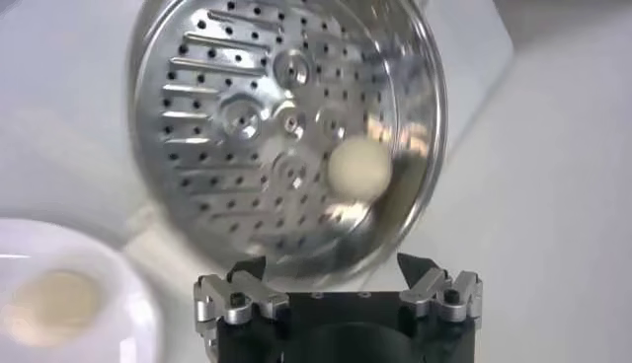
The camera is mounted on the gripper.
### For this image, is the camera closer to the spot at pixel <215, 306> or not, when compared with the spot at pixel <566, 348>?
Yes

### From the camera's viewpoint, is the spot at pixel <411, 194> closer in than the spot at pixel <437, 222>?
Yes

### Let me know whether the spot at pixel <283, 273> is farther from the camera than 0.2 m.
Yes

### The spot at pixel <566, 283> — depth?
0.405 m

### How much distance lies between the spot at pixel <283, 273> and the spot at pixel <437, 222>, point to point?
0.371 m

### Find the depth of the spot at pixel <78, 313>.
0.376 m

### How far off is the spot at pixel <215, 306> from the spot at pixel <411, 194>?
0.246 m

